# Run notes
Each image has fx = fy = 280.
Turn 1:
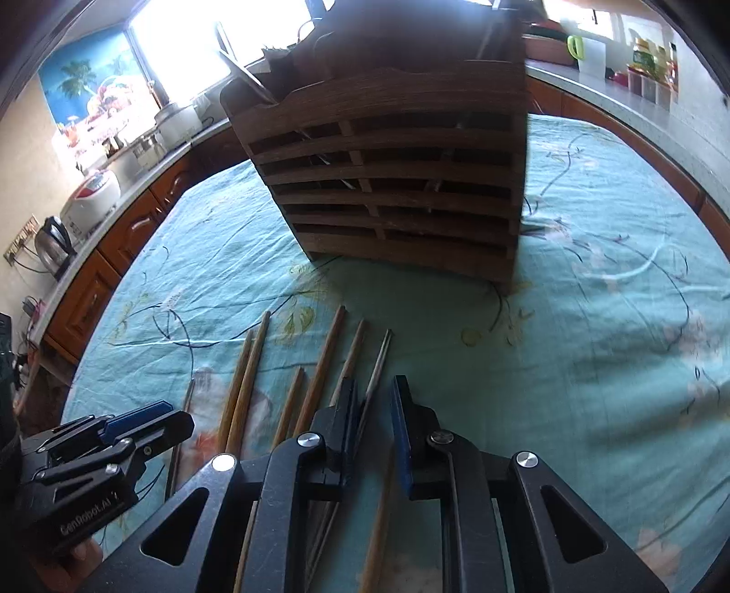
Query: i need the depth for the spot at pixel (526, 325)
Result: 12.7 cm.
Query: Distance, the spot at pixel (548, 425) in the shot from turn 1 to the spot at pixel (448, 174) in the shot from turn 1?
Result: 11.4 cm.
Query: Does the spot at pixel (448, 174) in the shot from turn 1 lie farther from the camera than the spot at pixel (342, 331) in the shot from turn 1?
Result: No.
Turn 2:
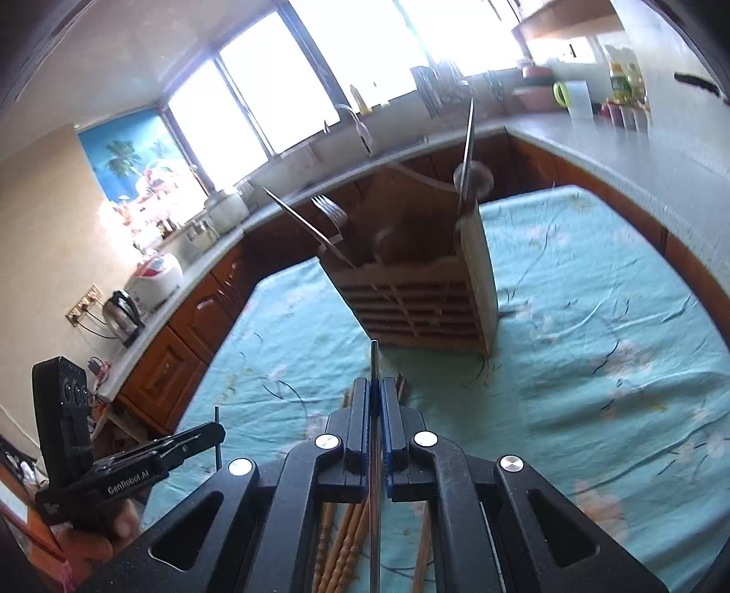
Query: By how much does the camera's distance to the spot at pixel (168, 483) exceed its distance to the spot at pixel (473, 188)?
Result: 7.5 cm.
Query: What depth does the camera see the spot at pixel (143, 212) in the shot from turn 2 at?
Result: 138.0 cm.
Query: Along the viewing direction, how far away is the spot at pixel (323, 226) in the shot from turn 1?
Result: 16.9 cm.
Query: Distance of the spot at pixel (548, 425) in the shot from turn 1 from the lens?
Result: 9.7 cm.
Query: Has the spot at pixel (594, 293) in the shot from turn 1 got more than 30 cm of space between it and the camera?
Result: No.
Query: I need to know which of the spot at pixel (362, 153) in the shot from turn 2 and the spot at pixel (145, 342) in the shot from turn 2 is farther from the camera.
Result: The spot at pixel (362, 153) in the shot from turn 2.
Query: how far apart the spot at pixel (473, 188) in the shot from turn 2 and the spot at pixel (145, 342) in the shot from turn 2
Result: 114.8 cm.
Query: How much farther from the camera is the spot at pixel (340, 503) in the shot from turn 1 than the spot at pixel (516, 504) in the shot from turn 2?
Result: 5.3 cm.
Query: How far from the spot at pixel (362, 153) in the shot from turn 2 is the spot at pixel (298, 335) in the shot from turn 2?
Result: 147.2 cm.
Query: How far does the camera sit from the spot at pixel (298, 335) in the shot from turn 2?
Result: 43.8 cm.
